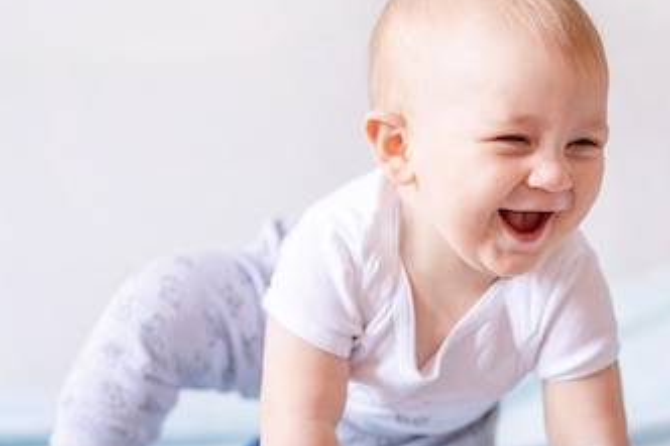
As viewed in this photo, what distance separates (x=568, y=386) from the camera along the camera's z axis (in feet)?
3.56

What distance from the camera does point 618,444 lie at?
1.07 meters

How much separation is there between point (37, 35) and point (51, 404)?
21.0 inches

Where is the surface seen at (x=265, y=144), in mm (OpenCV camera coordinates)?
(-95, -108, 1930)

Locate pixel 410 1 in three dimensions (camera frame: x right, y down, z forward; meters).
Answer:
(0.06, -0.16, 1.03)

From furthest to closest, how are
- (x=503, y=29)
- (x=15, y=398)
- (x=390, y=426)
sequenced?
1. (x=15, y=398)
2. (x=390, y=426)
3. (x=503, y=29)

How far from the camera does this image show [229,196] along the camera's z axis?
76.0 inches

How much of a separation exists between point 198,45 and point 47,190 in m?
0.28

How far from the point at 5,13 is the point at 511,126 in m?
1.10

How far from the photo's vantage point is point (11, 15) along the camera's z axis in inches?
74.3

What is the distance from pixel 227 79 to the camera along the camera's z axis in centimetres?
192

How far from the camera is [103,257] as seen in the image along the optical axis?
192cm

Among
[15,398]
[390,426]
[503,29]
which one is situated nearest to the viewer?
[503,29]

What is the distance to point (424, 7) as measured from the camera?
101 cm

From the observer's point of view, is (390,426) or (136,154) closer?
(390,426)

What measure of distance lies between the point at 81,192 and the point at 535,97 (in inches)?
42.2

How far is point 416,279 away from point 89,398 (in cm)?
32

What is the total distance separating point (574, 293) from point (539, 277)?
0.03 metres

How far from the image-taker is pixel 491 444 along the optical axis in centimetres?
128

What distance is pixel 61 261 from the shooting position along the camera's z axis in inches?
75.1

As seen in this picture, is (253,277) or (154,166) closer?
(253,277)

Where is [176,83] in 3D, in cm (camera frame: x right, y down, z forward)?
(-21, -19, 192)

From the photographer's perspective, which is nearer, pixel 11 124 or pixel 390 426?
pixel 390 426
